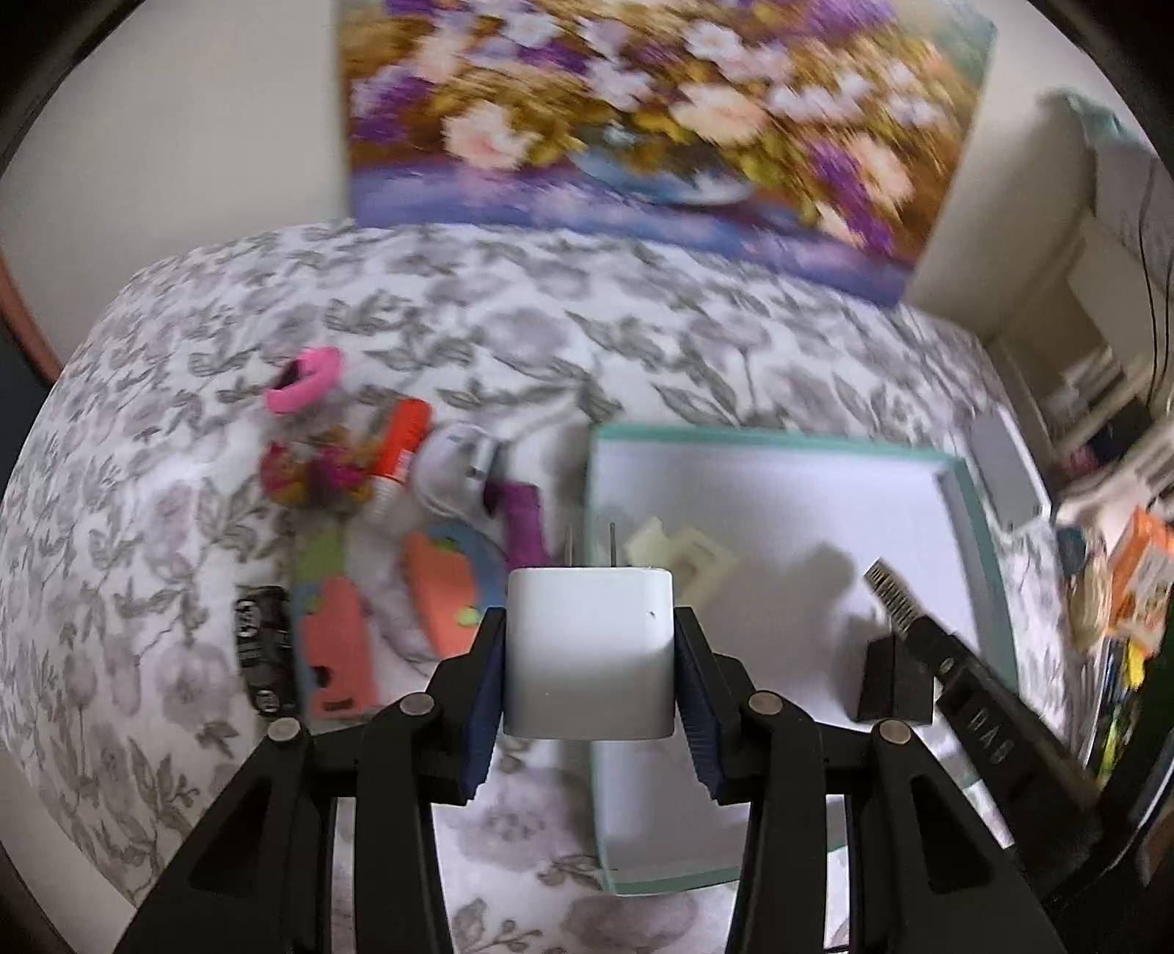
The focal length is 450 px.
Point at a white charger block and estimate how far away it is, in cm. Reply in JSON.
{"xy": [588, 634], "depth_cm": 10.2}
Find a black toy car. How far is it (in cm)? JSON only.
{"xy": [263, 610], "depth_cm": 18.1}
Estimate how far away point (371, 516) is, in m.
0.234
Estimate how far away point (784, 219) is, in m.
0.326
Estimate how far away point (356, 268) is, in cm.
33.4
